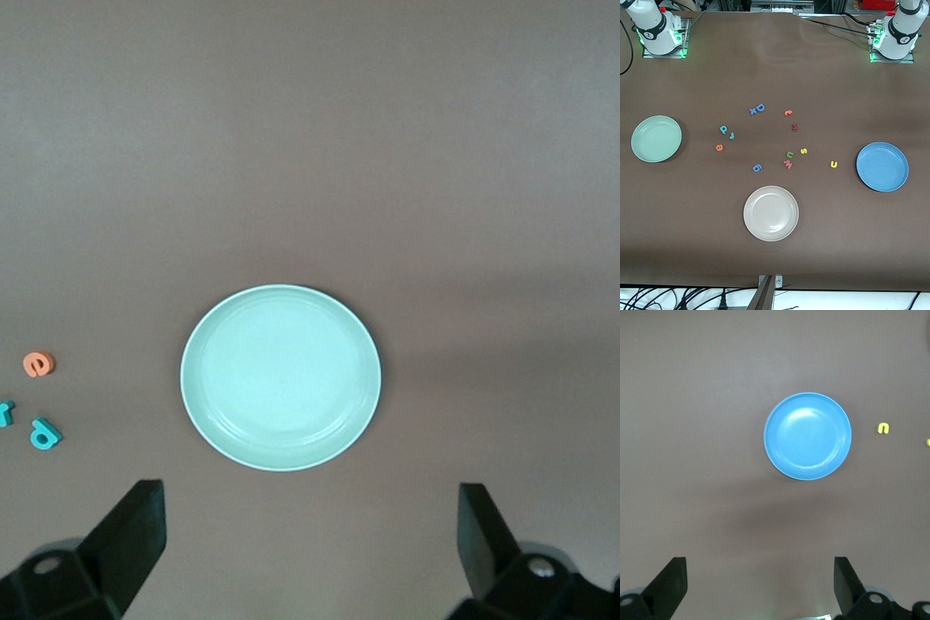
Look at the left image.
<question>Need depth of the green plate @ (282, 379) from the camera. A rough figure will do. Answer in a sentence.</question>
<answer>In this image, the depth of the green plate @ (282, 379) is roughly 520 mm.</answer>
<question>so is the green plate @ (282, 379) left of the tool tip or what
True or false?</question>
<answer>true</answer>
